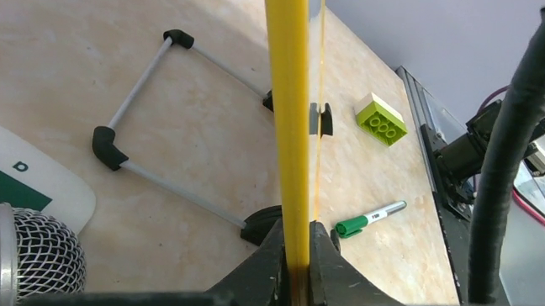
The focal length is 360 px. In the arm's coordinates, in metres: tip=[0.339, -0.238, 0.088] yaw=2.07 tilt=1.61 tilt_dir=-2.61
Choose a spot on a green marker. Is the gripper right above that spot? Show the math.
Green marker: at (350, 226)
Spot straight below the gripper: (209, 300)
Gap right in the picture ≈ 0.111 m
Gap up in the picture ≈ 0.097 m
Picture right, in the arm's axes = (cos(yaw), sin(yaw)) = (cos(2.07), sin(2.07)) = (-0.479, 0.878)
Picture up, in the arm's axes = (-sin(yaw), cos(yaw)) = (-0.878, -0.479)
Move = gap right × picture right + gap up × picture up = 0.111 × (-0.479, 0.878) + 0.097 × (-0.878, -0.479) = (-0.138, 0.051) m
Target = tip + move = (0.339, -0.238) + (-0.138, 0.051) = (0.201, -0.187) m
Distance to move = √((-0.138)² + 0.051²) = 0.147 m
Lined up (within 0.02 m)? 0.147 ≥ 0.02, so no
